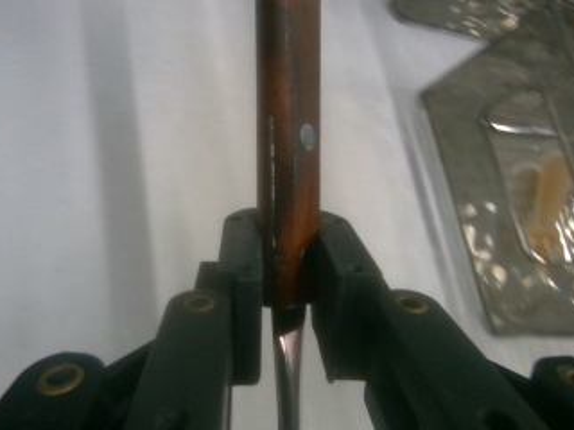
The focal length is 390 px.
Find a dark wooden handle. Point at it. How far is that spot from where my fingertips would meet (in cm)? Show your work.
Where the fingertips would meet: at (279, 245), depth ≈ 11.2 cm
Dark wooden handle: at (287, 18), depth ≈ 8.1 cm
Ahead = object depth - fingertip depth = 8.1 - 11.2 = -3.1 cm
Right of the fingertips ≈ -0.1 cm
Down from the fingertips ≈ -5.0 cm
Distance = √(ahead² + right² + down²) = √((-3.1)² + (-0.1)² + (-5.0)²) = 5.9 cm
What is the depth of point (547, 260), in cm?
17.6
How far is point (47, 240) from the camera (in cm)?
12.6
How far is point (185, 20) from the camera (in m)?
0.17
